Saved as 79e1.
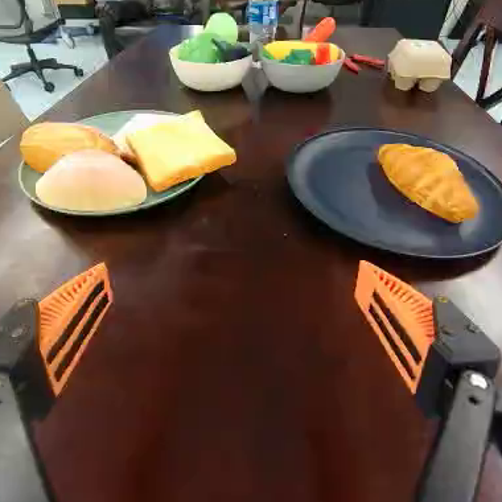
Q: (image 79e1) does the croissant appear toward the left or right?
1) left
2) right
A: 2) right
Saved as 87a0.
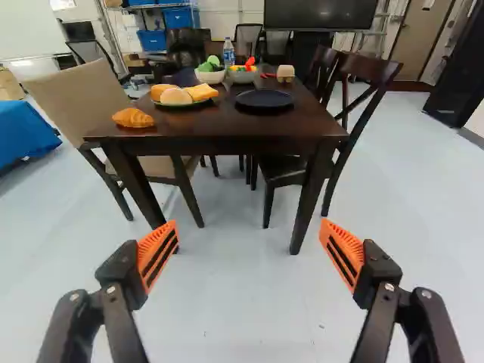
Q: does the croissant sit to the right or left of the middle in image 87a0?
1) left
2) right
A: 1) left
